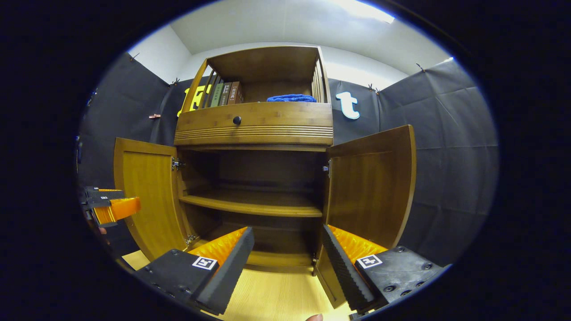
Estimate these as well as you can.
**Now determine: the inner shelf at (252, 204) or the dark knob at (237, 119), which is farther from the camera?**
The farther one is the inner shelf.

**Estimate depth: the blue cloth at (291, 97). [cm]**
Somewhere near 50.8 cm.

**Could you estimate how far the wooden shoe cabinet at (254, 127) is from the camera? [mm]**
I'd estimate 417 mm.

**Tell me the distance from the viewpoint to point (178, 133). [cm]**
I'd say 42.9 cm.

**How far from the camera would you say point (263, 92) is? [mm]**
831 mm from the camera.

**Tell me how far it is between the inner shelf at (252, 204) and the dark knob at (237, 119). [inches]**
Estimated: 13.4 in.

